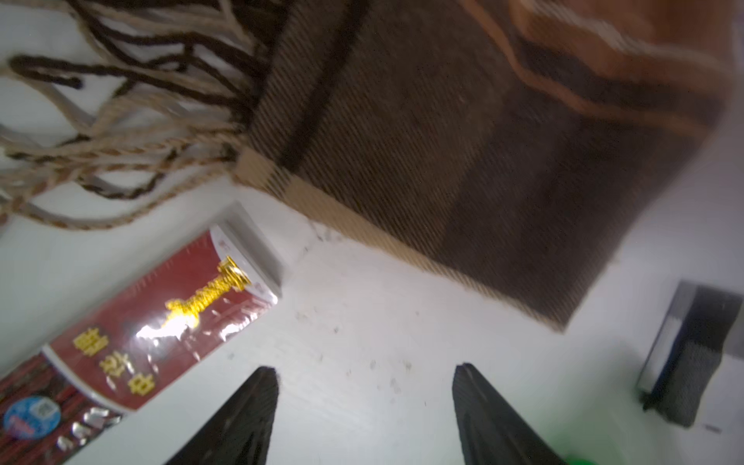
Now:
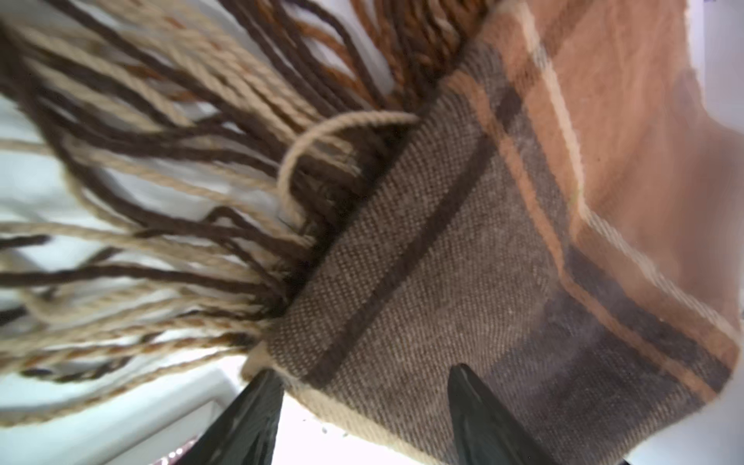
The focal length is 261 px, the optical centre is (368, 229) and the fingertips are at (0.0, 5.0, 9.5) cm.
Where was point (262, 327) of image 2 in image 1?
[242, 138]
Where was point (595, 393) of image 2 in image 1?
[580, 177]
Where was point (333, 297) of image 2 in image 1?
[284, 85]
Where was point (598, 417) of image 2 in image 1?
[587, 196]
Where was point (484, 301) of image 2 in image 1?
[431, 91]
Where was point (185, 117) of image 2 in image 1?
out of view
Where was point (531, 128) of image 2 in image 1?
out of view
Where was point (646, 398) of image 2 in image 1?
[632, 160]
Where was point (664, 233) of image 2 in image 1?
out of view
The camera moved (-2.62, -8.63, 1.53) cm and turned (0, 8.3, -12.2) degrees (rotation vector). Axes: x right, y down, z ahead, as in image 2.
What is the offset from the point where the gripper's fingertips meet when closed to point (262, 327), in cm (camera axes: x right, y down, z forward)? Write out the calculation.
Match in image 1: (242, 138)
Lens distortion: small
Corrected for the turn = (242, 138) rotated by (0, -8.3, 12.2) degrees = (217, 100)
Parallax in y = 100 - 327 = -227 px
Pixels from centre = 100 - 229 = -129 px
Depth = (focal length * move down - pixels from centre * move ahead) / parallax = (261 * (-8.63) - (-129) * 1.53) / (-227) = (-2252.43 - (-197.37)) / (-227) = -2055.06 / (-227) = 9.1 cm
Right of the camera ≈ -3.7 cm
Down from the camera ≈ 3.2 cm
Offset = (right, down, depth) - fingertips = (-3.7, 3.2, 9.1) - (0.0, 5.0, 9.5) = (-3.7, -1.8, -0.4) cm
Between the fingers? no
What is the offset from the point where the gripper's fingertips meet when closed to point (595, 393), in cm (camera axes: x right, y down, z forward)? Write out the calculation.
Match in image 1: (580, 177)
Lens distortion: small
Corrected for the turn = (580, 177) rotated by (0, -8.3, 12.2) degrees = (529, 220)
Parallax in y = 220 - 393 = -173 px
Pixels from centre = 220 - 229 = -9 px
Depth = (focal length * move down - pixels from centre * move ahead) / parallax = (261 * (-8.63) - (-9) * 1.53) / (-173) = (-2252.43 - (-13.77)) / (-173) = -2238.66 / (-173) = 12.9 cm
Right of the camera ≈ 11.3 cm
Down from the camera ≈ 7.6 cm
Offset = (right, down, depth) - fingertips = (11.3, 7.6, 12.9) - (0.0, 5.0, 9.5) = (11.3, 2.6, 3.4) cm
Between the fingers? no
